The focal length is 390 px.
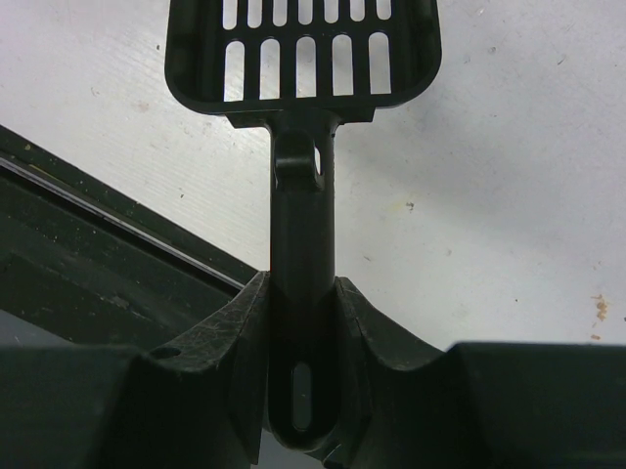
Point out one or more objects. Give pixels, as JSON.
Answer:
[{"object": "black slotted scoop", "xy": [303, 48]}]

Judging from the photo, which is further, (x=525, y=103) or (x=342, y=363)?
(x=525, y=103)

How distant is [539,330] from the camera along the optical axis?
293mm

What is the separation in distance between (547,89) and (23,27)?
315 mm

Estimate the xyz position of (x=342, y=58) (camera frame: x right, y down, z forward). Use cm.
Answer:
(1.8, -10.2, 22.2)

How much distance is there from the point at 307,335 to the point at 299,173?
5.2cm

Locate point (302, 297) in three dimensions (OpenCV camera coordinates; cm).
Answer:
(-0.3, 2.1, 12.6)

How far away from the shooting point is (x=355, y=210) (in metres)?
0.27

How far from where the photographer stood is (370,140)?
242mm

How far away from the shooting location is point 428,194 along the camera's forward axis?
0.25 m

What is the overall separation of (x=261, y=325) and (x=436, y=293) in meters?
0.21

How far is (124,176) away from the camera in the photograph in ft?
0.89

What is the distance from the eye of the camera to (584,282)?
271mm

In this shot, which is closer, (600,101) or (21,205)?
(600,101)

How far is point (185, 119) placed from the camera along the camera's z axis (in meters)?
0.25

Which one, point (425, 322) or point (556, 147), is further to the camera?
point (425, 322)

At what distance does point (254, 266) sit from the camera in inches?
11.64

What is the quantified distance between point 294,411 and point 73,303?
0.944 ft
